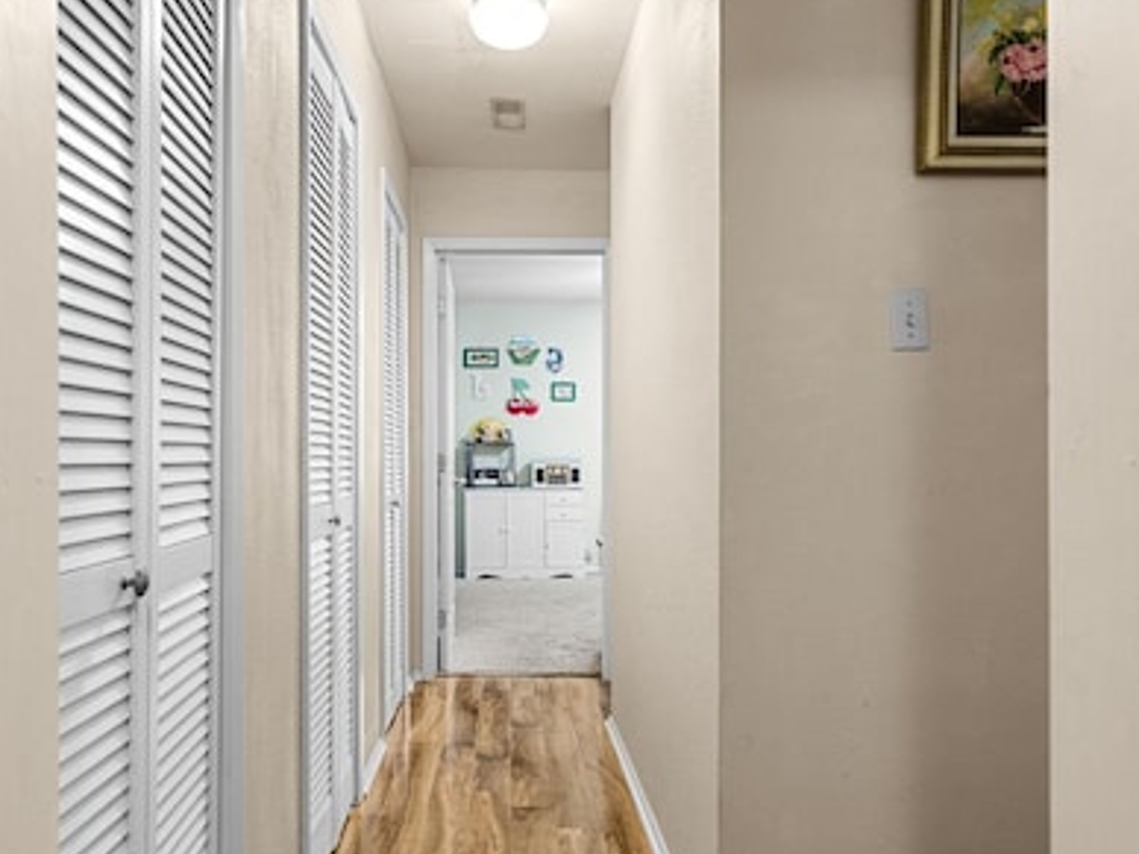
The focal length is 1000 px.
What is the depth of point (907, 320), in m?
2.01
